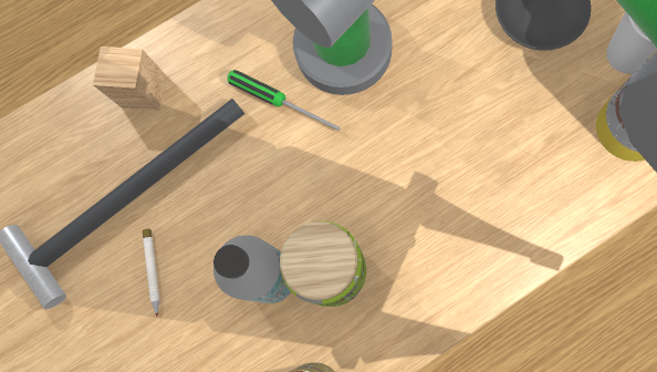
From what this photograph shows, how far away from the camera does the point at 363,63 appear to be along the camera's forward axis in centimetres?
77.8

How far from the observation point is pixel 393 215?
30.24 inches

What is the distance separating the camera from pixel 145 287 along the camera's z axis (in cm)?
78.1

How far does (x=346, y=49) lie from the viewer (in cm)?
73.5

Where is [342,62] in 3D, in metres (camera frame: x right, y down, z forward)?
(0.017, -0.152, 0.769)

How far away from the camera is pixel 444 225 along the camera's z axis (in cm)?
75.9

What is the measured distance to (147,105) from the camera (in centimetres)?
81.6

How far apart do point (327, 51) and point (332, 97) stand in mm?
80

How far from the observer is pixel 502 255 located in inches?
29.27

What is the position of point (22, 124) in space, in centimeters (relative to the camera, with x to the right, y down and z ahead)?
(-39.7, -8.1, 84.5)

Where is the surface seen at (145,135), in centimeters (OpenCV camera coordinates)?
(-23.5, -6.5, 82.4)

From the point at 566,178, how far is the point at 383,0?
13.20 inches

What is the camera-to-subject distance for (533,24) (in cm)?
79.8

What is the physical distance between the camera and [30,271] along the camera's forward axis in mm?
773
